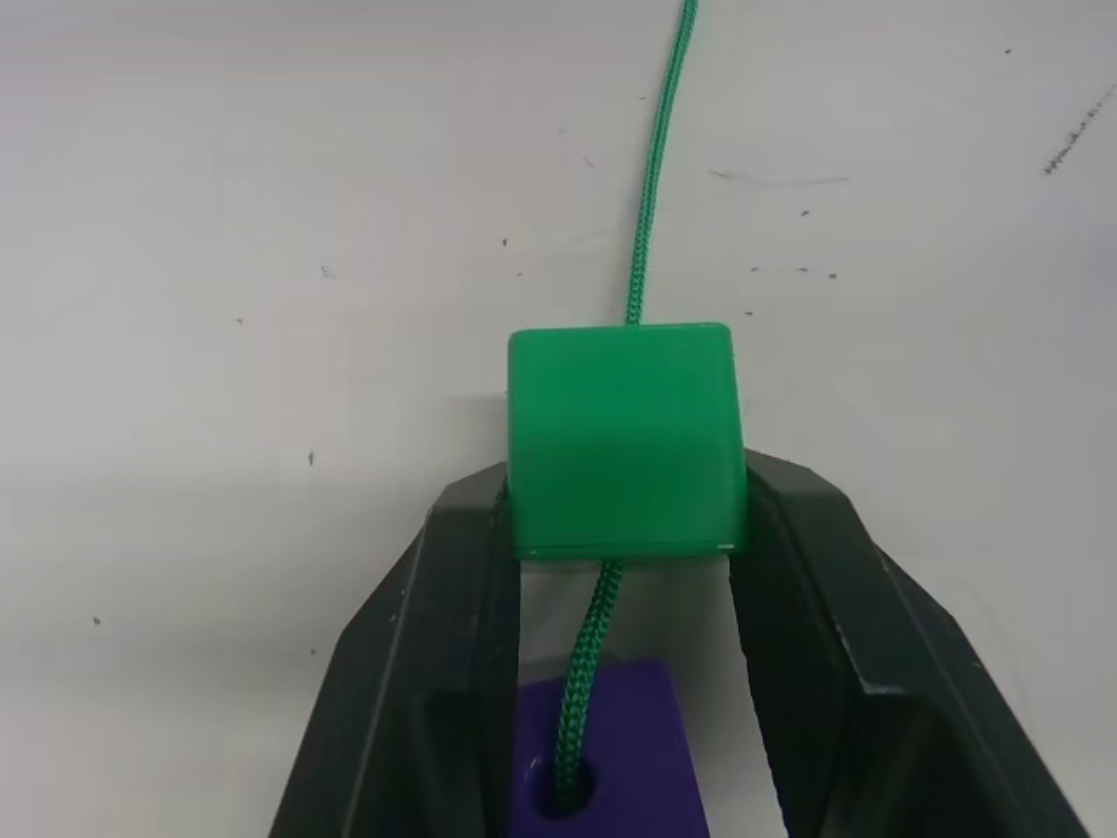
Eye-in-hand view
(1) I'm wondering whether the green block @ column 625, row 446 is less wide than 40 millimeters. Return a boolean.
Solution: True
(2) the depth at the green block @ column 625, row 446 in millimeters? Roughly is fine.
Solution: 83 millimeters.
